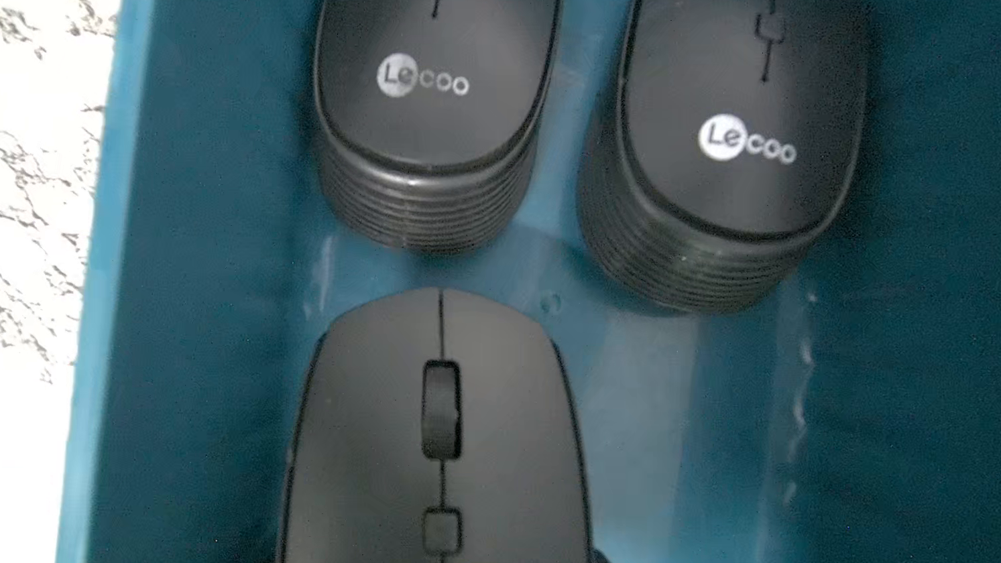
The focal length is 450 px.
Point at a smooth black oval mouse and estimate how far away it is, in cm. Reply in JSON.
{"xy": [715, 178], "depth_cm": 10.0}
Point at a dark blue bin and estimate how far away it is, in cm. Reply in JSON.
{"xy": [845, 446], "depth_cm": 11.3}
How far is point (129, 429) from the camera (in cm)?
7.0
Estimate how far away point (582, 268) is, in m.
0.131
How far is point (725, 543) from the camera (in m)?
0.125
